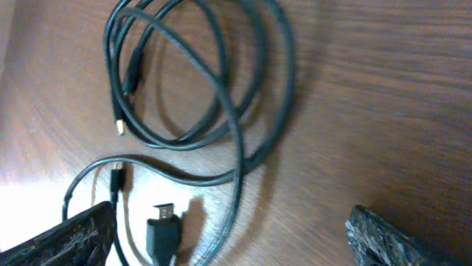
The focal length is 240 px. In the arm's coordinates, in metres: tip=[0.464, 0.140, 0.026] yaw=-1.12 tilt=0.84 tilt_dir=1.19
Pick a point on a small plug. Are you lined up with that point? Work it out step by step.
Small plug: pixel (164, 227)
Spot straight below the gripper: (275, 208)
Error right in the picture ~ -0.072 m
Error up in the picture ~ -0.017 m
Picture right, in the arm's axes = (cos(yaw), sin(yaw)) = (cos(-1.12), sin(-1.12)) = (0.436, -0.900)
Picture up, in the arm's axes = (-sin(yaw), cos(yaw)) = (0.900, 0.436)
Move = error right * picture right + error up * picture up = -0.072 * (0.436, -0.900) + (-0.017) * (0.900, 0.436) = (-0.047, 0.057) m
New position = tip + move = (0.464, 0.140) + (-0.047, 0.057) = (0.417, 0.197) m
Distance to move = sqrt((-0.047)**2 + 0.057**2) = 0.074 m
Lined up (within 0.02 m)? 0.074 >= 0.02, so no
